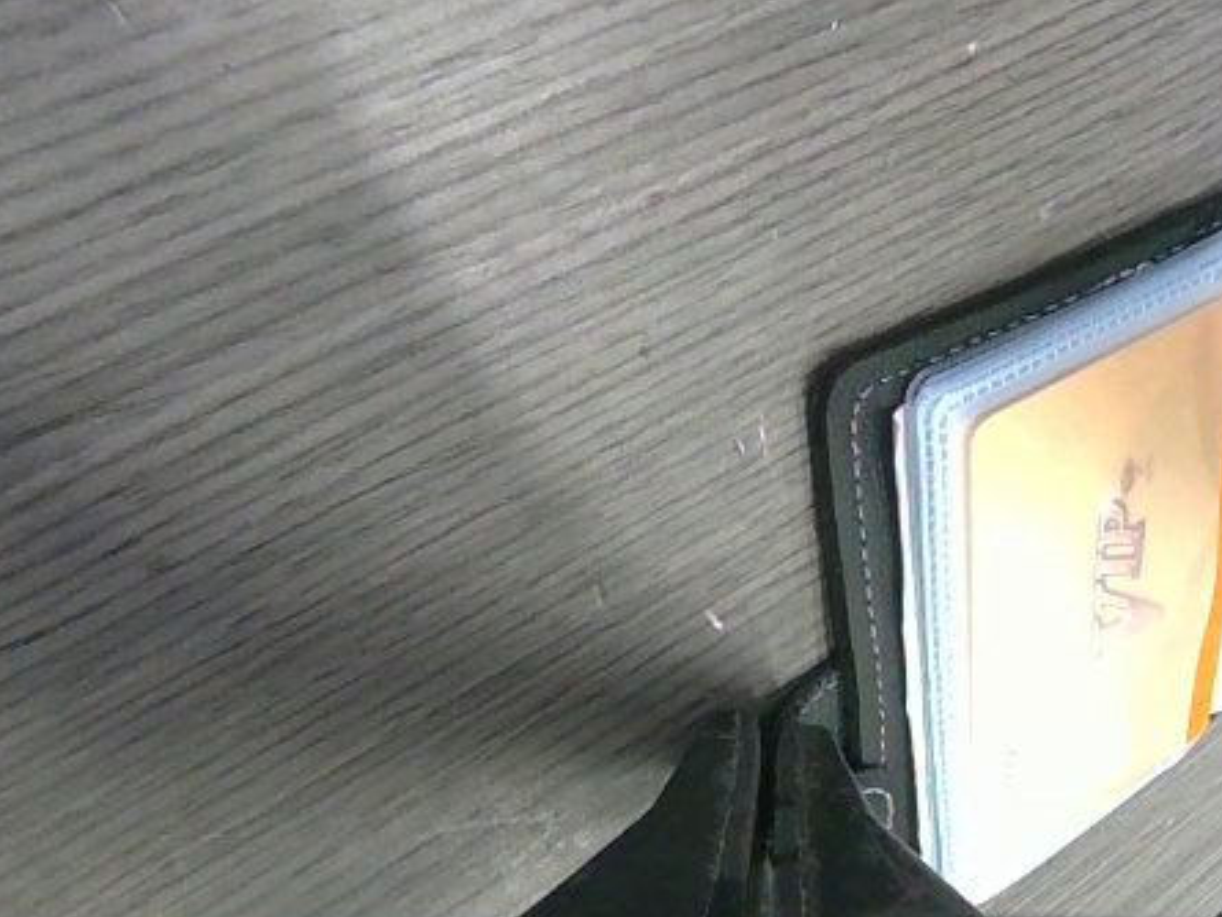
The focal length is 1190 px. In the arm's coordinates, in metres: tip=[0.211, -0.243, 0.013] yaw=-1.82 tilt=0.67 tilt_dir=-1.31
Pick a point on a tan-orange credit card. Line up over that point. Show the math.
Tan-orange credit card: at (1108, 465)
Where the gripper would land: (742, 727)
Gap right in the picture ≈ 0.050 m
Gap up in the picture ≈ 0.028 m
Picture right, in the arm's axes = (cos(yaw), sin(yaw)) = (cos(-1.82), sin(-1.82)) = (-0.247, -0.969)
Picture up, in the arm's axes = (-sin(yaw), cos(yaw)) = (0.969, -0.247)
Move = gap right · picture right + gap up · picture up = 0.050 · (-0.247, -0.969) + 0.028 · (0.969, -0.247) = (0.015, -0.055) m
Target = tip + move = (0.211, -0.243) + (0.015, -0.055) = (0.226, -0.298) m
Length of the move = √(0.015² + (-0.055)²) = 0.057 m
Lined up to begin with (within 0.02 m)? 0.057 ≥ 0.02, so no
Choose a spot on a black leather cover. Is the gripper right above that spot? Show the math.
Black leather cover: at (863, 382)
Where the gripper would land: (742, 727)
Gap right in the picture ≈ 0.013 m
Gap up in the picture ≈ 0.045 m
Picture right, in the arm's axes = (cos(yaw), sin(yaw)) = (cos(-1.82), sin(-1.82)) = (-0.247, -0.969)
Picture up, in the arm's axes = (-sin(yaw), cos(yaw)) = (0.969, -0.247)
Move = gap right · picture right + gap up · picture up = 0.013 · (-0.247, -0.969) + 0.045 · (0.969, -0.247) = (0.040, -0.024) m
Target = tip + move = (0.211, -0.243) + (0.040, -0.024) = (0.251, -0.267) m
Length of the move = √(0.040² + (-0.024)²) = 0.047 m
Lined up (within 0.02 m)? 0.047 ≥ 0.02, so no
